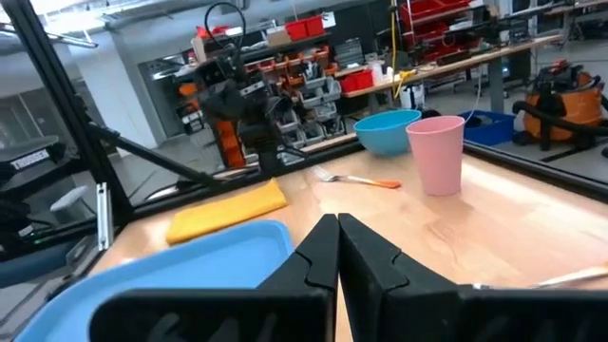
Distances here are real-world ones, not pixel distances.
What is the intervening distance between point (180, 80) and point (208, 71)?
7.542 ft

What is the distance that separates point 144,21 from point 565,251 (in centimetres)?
575.5

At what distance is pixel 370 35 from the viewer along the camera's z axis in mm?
4568

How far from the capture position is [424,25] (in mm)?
4202

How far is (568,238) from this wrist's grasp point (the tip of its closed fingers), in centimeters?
34.5

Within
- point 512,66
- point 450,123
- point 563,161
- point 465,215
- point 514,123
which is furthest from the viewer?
point 512,66

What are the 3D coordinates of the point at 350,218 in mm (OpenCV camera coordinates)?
(15, 15, 100)

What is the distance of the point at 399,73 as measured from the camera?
7.666 feet

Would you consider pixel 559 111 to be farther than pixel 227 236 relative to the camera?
Yes

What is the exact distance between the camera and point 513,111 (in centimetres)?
262.7

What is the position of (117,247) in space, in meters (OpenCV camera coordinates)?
(-0.370, 0.147, 0.599)

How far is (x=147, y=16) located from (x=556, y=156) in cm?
546.4

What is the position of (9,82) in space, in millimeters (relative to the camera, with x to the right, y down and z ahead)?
(-4067, -1248, 4175)

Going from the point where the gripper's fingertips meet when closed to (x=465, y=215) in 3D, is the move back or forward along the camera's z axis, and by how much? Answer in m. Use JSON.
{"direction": "forward", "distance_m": 0.298}

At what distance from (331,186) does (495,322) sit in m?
0.572

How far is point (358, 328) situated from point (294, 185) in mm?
582

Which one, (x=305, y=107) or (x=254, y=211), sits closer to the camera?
(x=254, y=211)

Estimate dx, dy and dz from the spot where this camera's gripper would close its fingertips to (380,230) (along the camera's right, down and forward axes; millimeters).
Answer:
(94, 61, 318)

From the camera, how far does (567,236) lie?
32.5 centimetres

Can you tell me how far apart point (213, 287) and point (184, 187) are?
440 millimetres

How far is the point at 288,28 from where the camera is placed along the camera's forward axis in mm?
2140

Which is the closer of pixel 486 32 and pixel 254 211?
pixel 254 211

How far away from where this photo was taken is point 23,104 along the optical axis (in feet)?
14.021

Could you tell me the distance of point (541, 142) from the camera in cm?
231.3

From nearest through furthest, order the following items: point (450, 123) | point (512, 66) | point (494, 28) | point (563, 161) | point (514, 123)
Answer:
point (450, 123) → point (563, 161) → point (514, 123) → point (494, 28) → point (512, 66)

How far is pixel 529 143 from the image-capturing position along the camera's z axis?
245.5cm

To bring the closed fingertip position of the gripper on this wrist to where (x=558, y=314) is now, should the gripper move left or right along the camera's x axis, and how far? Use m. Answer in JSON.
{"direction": "right", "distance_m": 0.018}
